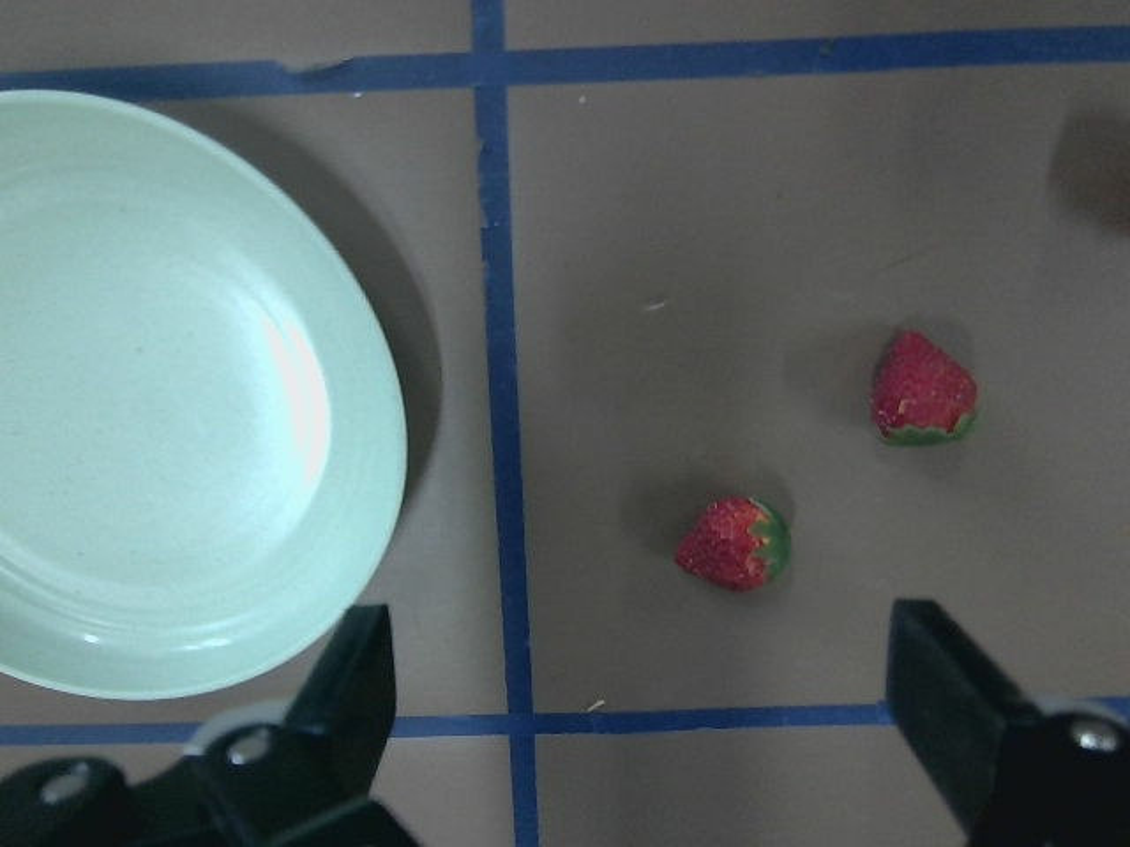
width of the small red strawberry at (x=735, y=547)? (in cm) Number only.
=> 3.2
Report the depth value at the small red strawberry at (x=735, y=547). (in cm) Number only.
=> 26.7
